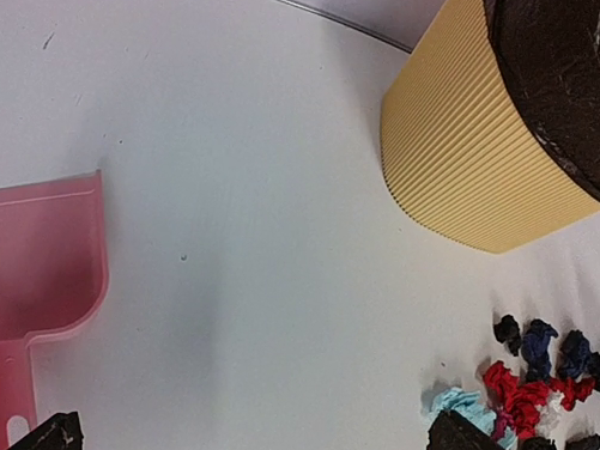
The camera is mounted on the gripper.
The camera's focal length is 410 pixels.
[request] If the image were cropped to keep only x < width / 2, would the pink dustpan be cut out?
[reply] No.
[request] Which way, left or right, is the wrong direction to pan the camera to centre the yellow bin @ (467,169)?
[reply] Left.
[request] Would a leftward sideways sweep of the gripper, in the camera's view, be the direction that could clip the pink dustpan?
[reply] Yes.
